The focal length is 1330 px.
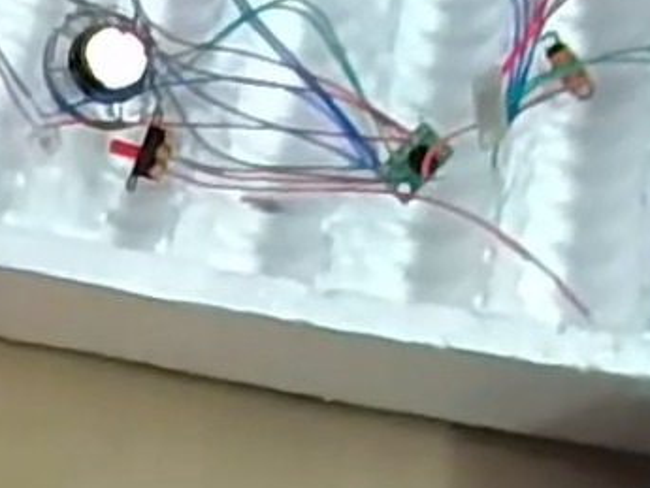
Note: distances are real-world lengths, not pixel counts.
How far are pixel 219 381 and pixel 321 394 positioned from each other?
0.073 feet

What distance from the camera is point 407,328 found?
0.257 meters

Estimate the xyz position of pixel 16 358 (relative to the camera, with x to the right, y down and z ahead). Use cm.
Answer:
(-6.8, 2.5, 28.7)

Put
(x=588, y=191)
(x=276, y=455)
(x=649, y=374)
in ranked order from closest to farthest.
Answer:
(x=649, y=374) < (x=276, y=455) < (x=588, y=191)

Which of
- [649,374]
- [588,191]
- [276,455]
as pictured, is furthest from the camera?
[588,191]

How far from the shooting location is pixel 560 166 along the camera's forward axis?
1.033 feet

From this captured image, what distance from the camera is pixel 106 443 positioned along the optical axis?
280mm

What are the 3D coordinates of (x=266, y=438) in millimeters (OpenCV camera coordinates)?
(-13, 42, 285)

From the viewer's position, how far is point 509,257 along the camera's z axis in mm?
276

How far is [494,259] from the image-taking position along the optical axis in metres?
0.276

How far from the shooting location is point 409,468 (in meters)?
0.287

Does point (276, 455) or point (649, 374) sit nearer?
point (649, 374)

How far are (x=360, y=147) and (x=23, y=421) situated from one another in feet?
0.304

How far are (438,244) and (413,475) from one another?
52 millimetres

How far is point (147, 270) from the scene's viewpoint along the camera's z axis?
25.6 centimetres

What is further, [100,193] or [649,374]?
[100,193]

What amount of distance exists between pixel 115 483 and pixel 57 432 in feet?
0.056

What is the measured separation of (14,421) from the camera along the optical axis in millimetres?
280

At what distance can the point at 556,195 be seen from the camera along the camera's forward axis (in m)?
0.310

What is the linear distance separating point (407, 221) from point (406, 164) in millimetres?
25

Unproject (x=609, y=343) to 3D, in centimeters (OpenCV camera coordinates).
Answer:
(5.3, 1.9, 26.0)
